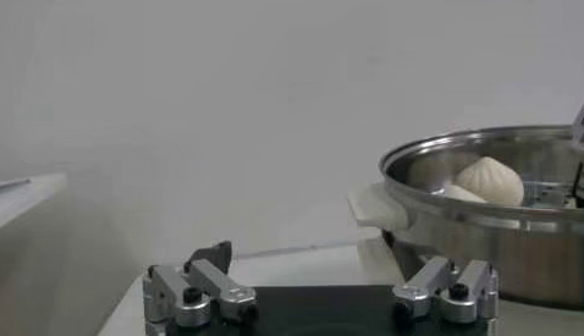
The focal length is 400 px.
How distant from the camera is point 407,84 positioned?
67.9 centimetres

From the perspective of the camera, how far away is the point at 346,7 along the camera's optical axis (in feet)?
2.11

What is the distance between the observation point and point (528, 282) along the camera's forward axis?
28.2cm

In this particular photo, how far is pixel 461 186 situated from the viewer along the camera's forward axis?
1.519 feet

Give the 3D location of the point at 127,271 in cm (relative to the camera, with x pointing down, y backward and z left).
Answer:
(19.2, -74.9, 30.5)

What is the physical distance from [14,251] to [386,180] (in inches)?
27.82

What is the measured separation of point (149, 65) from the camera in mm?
656

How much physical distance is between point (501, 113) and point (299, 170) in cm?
36.8

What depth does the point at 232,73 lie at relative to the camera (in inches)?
26.13

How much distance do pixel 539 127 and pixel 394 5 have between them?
29.8 cm

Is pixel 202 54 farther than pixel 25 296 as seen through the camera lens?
No

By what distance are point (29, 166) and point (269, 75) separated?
445mm

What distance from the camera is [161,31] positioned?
64.3cm

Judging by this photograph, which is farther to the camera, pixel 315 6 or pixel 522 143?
pixel 315 6

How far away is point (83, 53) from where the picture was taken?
64.7 centimetres

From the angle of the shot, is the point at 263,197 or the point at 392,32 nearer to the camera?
the point at 392,32

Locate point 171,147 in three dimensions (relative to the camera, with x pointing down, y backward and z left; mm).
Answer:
(-36, -692, 208)

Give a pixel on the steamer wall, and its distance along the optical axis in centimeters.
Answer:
[508,231], 27.9 centimeters
